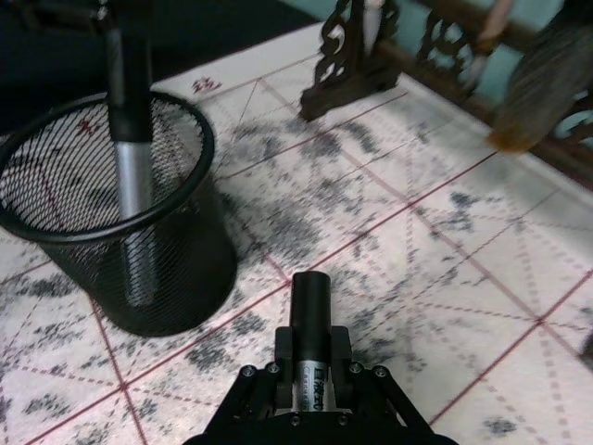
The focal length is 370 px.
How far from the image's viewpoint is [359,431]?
105 mm

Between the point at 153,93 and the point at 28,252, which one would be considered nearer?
the point at 153,93

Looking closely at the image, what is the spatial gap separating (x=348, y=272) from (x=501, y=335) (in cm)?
8.9

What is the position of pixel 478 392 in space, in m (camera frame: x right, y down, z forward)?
(0.092, 0.084, 0.180)

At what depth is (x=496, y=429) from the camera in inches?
6.69

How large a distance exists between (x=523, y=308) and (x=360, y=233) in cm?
10.2

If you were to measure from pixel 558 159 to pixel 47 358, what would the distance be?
0.966ft

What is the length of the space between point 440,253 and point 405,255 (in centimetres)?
2.3

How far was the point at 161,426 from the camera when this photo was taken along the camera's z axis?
173 millimetres

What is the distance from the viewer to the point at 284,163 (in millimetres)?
281

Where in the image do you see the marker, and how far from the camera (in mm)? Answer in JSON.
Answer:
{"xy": [311, 311], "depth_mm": 166}

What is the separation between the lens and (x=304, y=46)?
38.4cm

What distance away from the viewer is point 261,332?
200mm

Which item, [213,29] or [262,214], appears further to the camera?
[213,29]

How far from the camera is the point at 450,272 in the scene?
22.1 cm

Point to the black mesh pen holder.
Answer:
(171, 251)

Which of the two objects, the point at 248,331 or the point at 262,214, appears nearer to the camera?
the point at 248,331

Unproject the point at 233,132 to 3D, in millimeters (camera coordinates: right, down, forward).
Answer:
(-50, -76, 305)

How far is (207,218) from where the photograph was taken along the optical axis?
16.3cm
